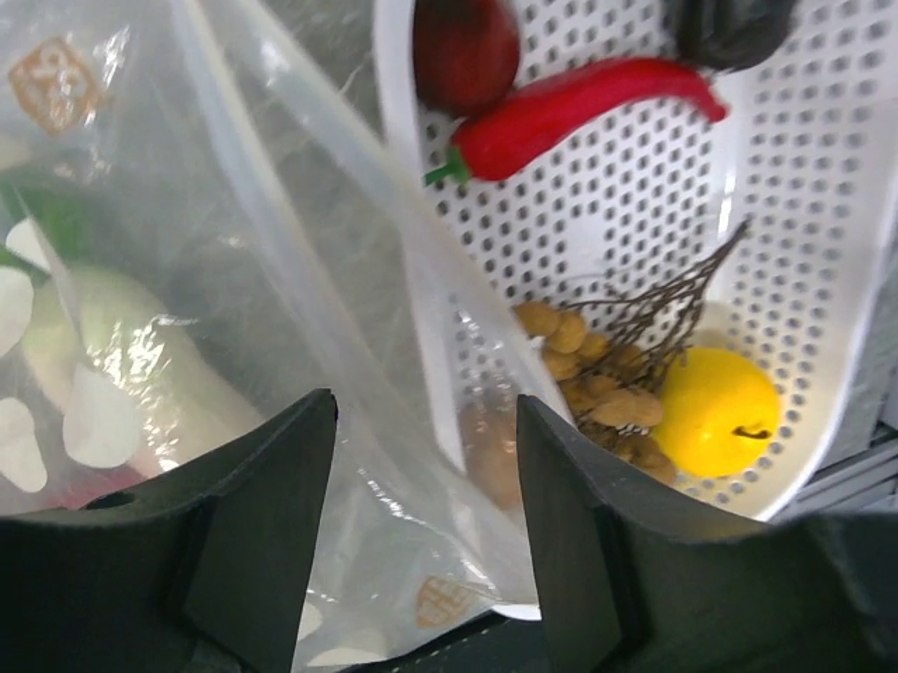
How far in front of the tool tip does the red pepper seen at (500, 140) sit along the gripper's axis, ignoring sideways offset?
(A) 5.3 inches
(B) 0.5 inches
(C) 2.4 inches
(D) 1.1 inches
A
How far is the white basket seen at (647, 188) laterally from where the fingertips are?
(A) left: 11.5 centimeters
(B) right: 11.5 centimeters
B
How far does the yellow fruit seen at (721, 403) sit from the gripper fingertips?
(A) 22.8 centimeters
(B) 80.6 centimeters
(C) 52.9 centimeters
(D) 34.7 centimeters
A
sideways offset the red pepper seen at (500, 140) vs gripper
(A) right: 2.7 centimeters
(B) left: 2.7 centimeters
A
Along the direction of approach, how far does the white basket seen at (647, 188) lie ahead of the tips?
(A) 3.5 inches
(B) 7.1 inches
B
